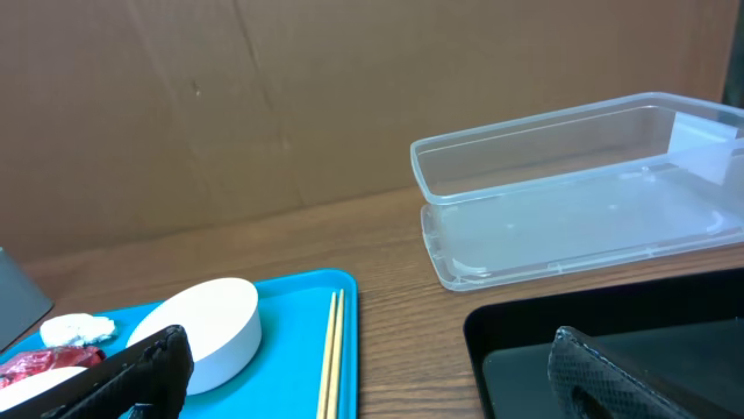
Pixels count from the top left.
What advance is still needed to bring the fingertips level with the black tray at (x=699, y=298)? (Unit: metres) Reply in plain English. Depth-wise, along the approach, the black tray at (x=699, y=298) lies in front of the fingers by 0.156 m.
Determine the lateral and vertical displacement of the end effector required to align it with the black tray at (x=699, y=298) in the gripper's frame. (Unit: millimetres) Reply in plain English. To line the gripper up with the black tray at (x=699, y=298) in its own frame, it should move 246 mm to the right and 106 mm down.
